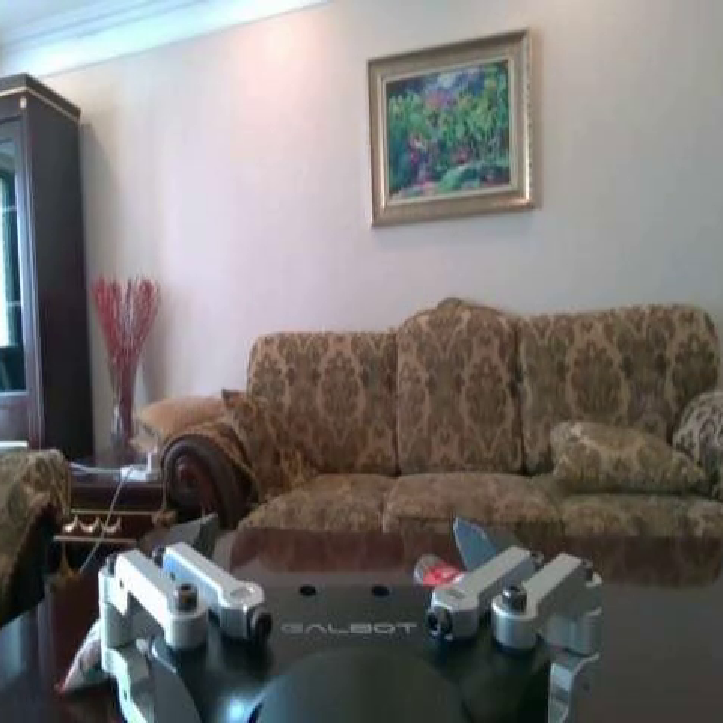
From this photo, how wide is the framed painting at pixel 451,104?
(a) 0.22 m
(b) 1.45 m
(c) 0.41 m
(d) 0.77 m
(d) 0.77 m
